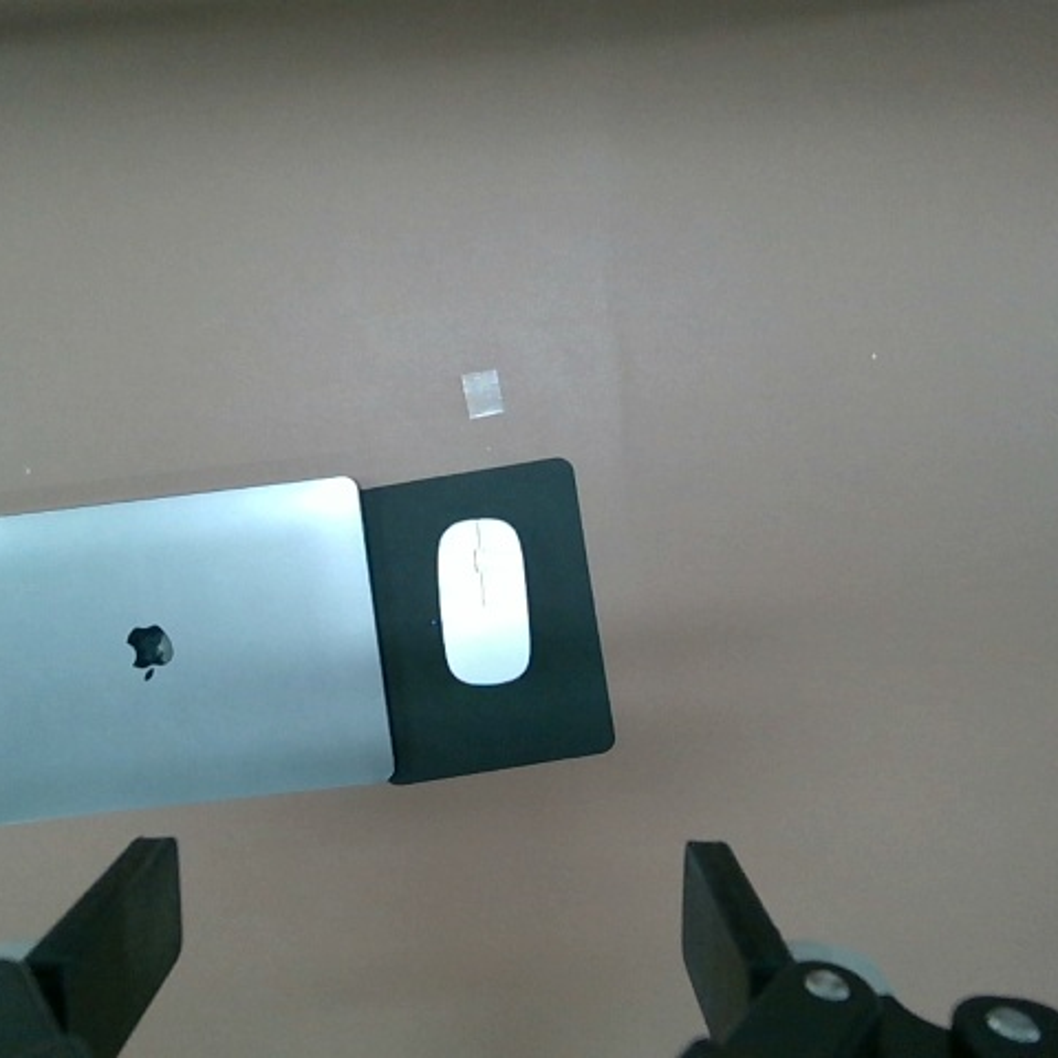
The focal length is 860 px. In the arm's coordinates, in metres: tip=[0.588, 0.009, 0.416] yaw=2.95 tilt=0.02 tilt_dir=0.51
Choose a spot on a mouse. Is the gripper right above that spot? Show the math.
Mouse: at (483, 594)
Spot straight below the gripper: (481, 568)
Offset right in the picture ≈ 0.001 m
Offset up in the picture ≈ -0.017 m
Picture right, in the arm's axes = (cos(yaw), sin(yaw)) = (cos(2.95), sin(2.95)) = (-0.982, 0.190)
Picture up, in the arm's axes = (-sin(yaw), cos(yaw)) = (-0.190, -0.982)
Move = offset right * picture right + offset up * picture up = 0.001 * (-0.982, 0.190) + (-0.017) * (-0.190, -0.982) = (0.002, 0.017) m
New position = tip + move = (0.588, 0.009) + (0.002, 0.017) = (0.590, 0.026) m
Distance to move = sqrt(0.002^2 + 0.017^2) = 0.017 m
Lined up (within 0.02 m)? 0.017 < 0.02, so yes
